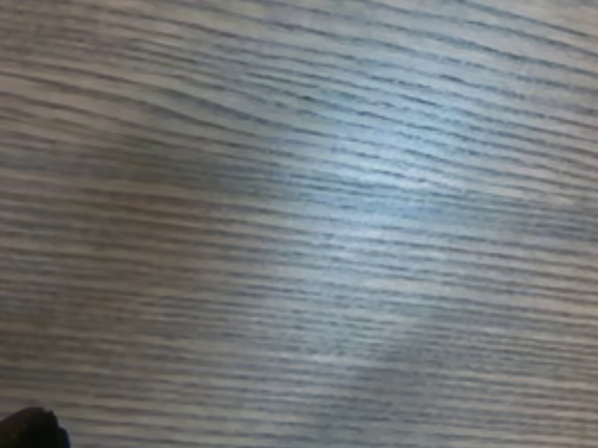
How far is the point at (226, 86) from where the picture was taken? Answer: about 20 cm
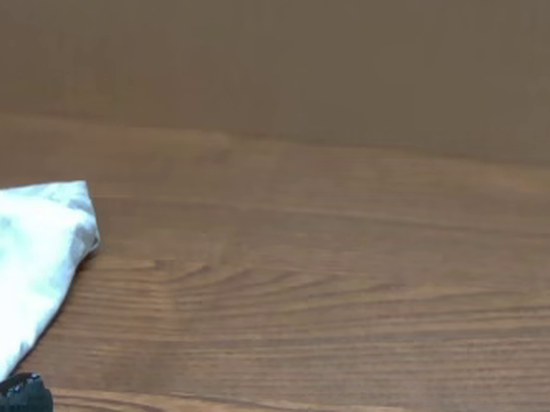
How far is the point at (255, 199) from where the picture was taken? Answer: about 49 cm
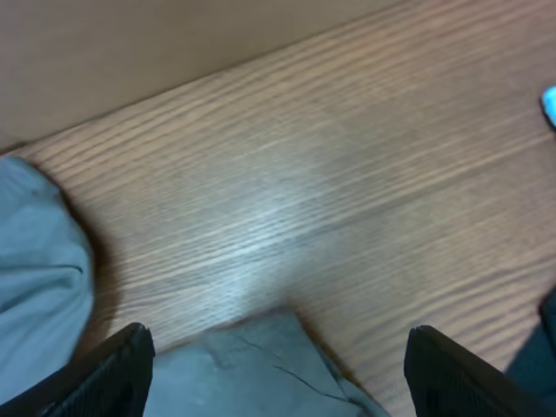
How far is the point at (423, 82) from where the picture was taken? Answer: about 33 cm
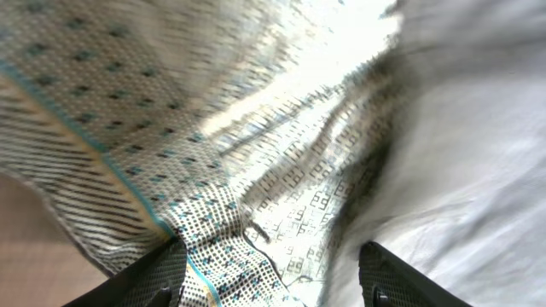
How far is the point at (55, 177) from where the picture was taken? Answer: about 7 cm
